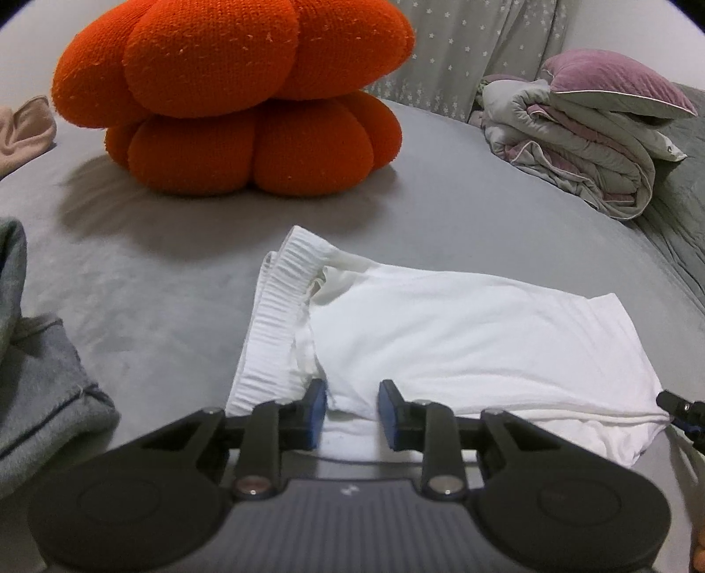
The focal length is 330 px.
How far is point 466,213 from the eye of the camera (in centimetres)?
35.4

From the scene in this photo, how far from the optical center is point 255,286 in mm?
199

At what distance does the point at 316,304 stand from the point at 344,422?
0.074 metres

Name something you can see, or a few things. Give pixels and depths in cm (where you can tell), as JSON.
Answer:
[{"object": "ribbed waistband", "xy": [282, 317], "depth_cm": 17.4}, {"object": "beige cloth", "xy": [22, 128]}, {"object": "big orange knitted cushion", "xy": [238, 97], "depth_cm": 17.6}, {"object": "purple pillow", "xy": [613, 79]}, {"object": "grey garment", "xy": [39, 374]}]

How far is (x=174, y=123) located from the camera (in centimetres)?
21.7

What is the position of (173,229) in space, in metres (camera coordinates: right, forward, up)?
(-0.135, 0.225, 0.064)

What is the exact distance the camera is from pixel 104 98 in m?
0.150

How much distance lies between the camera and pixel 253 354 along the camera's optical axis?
153 mm

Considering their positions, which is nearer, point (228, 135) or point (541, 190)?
point (228, 135)

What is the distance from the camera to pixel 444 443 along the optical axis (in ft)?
0.251

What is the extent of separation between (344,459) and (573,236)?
0.486 m

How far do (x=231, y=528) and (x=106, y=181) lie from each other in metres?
0.368

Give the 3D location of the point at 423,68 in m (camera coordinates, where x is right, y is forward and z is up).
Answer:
(0.464, 1.608, 1.510)

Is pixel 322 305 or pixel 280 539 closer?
pixel 280 539

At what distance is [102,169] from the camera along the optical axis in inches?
11.18

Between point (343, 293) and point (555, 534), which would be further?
point (343, 293)

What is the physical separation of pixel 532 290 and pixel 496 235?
0.342ft

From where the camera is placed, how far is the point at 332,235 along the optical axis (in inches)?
10.19
